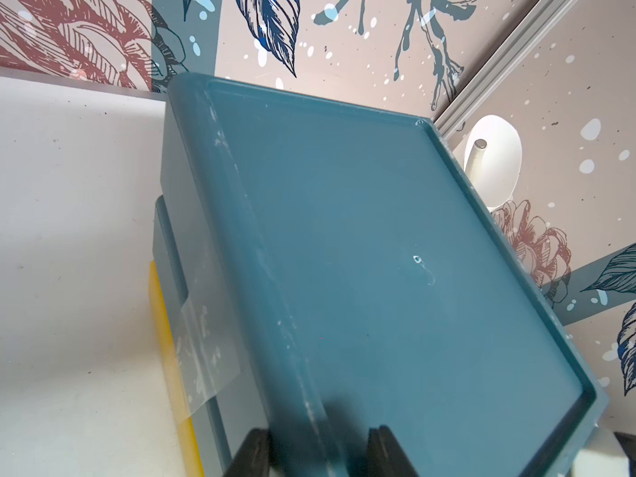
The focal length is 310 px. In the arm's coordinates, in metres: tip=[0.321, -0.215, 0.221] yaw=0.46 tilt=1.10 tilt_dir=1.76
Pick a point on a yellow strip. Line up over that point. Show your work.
Yellow strip: at (187, 445)
Going straight down, the gripper lands at: (320, 438)
Error right in the picture ≈ -0.015 m
Error up in the picture ≈ 0.011 m (measured in the arm's xy plane; from this camera angle, the point appears below the landing spot)
Picture right, in the arm's axes = (cos(yaw), sin(yaw)) = (cos(0.46), sin(0.46)) = (0.896, 0.444)
Picture up, in the arm's axes = (-sin(yaw), cos(yaw)) = (-0.444, 0.896)
Move = error right × picture right + error up × picture up = -0.015 × (0.896, 0.444) + 0.011 × (-0.444, 0.896) = (-0.018, 0.003) m
New position = tip + move = (0.321, -0.215) + (-0.018, 0.003) = (0.303, -0.212) m
Distance to move = √((-0.018)² + 0.003²) = 0.018 m
Lined up before the move (within 0.02 m)? 0.018 < 0.02, so yes
